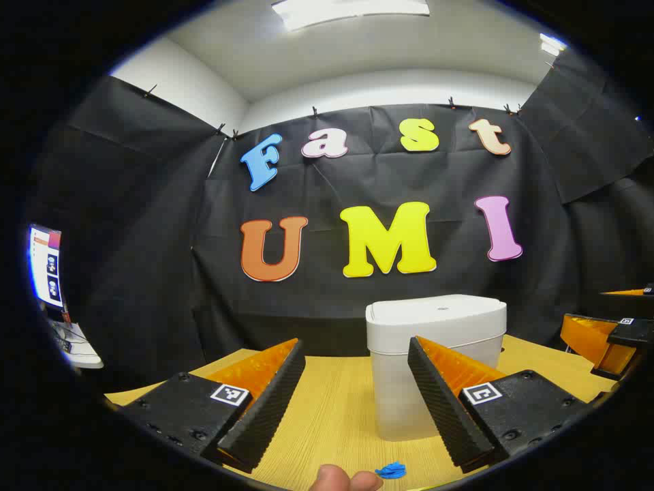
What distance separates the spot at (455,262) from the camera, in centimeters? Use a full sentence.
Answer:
The depth of the spot at (455,262) is 68.8 centimeters.
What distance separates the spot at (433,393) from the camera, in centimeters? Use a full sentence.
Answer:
The depth of the spot at (433,393) is 7.8 centimeters.
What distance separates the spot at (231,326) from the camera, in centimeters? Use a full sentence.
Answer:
The depth of the spot at (231,326) is 78.9 centimeters.
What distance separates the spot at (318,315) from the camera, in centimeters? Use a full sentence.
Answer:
The depth of the spot at (318,315) is 73.3 centimeters.
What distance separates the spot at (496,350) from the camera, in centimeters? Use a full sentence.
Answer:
The depth of the spot at (496,350) is 17.3 centimeters.
